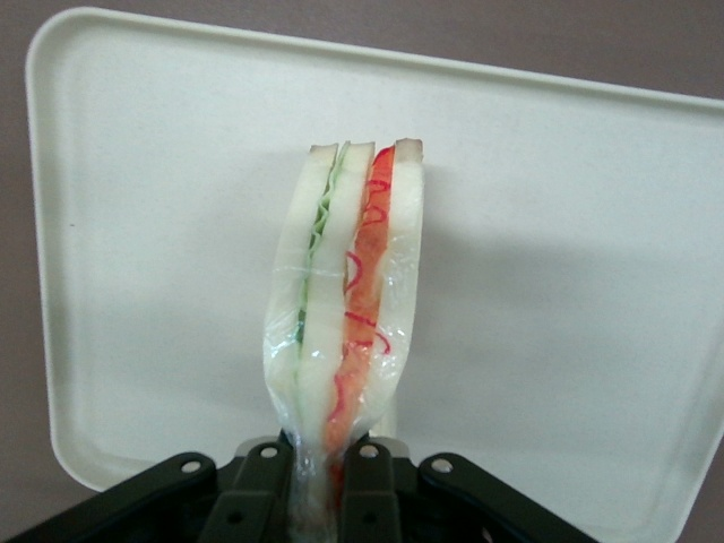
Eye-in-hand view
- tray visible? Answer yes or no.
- Yes
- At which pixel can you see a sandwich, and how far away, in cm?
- (346, 294), 13.1cm
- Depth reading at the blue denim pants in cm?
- No blue denim pants in view, so I can't say.
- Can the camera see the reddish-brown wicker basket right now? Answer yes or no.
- No
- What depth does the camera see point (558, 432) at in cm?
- Estimated at 25.6cm.
